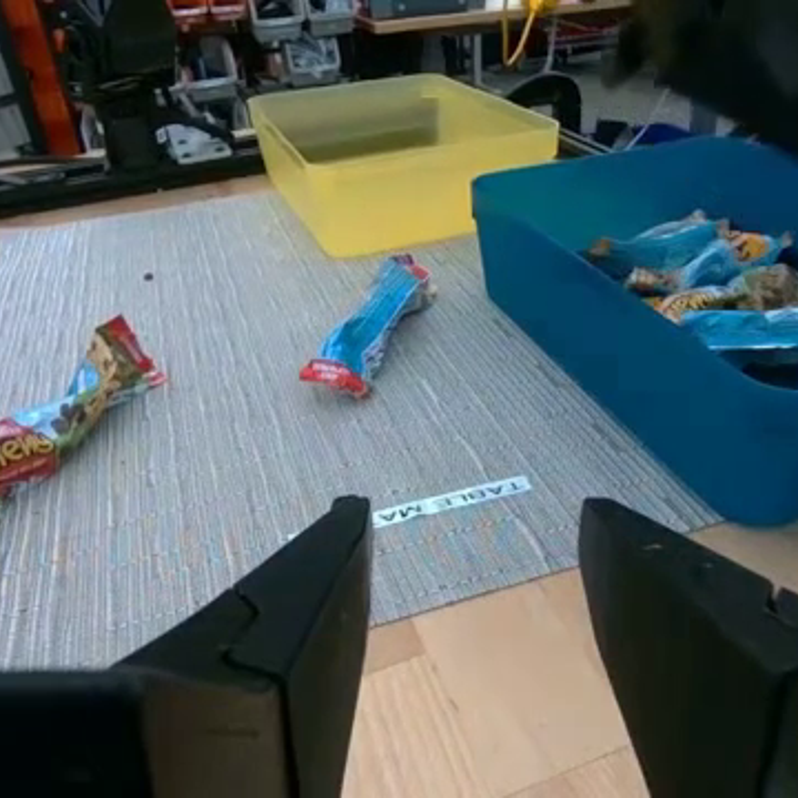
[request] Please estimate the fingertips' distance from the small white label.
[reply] Approximately 18.9 centimeters
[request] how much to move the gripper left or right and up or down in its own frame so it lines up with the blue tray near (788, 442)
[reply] Right: 11.4 centimeters, down: 3.9 centimeters
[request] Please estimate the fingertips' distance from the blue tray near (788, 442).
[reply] Approximately 17.2 centimeters
